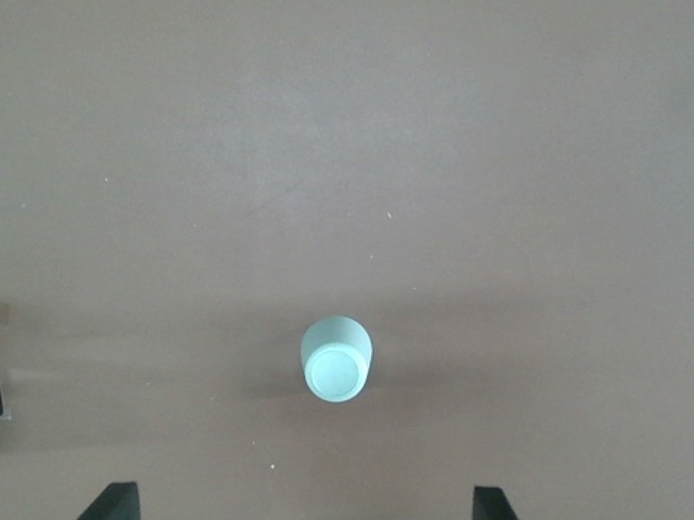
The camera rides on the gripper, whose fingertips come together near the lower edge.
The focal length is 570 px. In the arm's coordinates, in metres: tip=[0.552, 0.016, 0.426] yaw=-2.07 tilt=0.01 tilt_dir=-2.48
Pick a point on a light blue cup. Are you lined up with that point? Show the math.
Light blue cup: at (335, 343)
Where the gripper would land: (332, 302)
Error right in the picture ≈ 0.004 m
Error up in the picture ≈ -0.026 m
Picture right, in the arm's axes = (cos(yaw), sin(yaw)) = (cos(-2.07), sin(-2.07)) = (-0.479, -0.878)
Picture up, in the arm's axes = (-sin(yaw), cos(yaw)) = (0.878, -0.479)
Move = error right × picture right + error up × picture up = 0.004 × (-0.479, -0.878) + (-0.026) × (0.878, -0.479) = (-0.025, 0.009) m
Target = tip + move = (0.552, 0.016) + (-0.025, 0.009) = (0.527, 0.025) m
Distance to move = √((-0.025)² + 0.009²) = 0.027 m
Lined up (within 0.02 m)? 0.027 ≥ 0.02, so no
